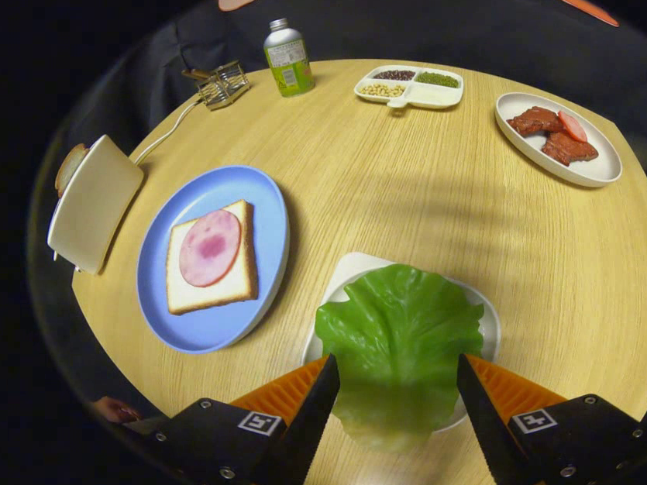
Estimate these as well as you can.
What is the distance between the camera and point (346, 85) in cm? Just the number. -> 35.6
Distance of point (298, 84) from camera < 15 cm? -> Nope.
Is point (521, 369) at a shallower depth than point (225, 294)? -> Yep.
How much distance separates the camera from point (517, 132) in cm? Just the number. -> 21.2
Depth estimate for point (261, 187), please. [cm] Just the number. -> 24.5
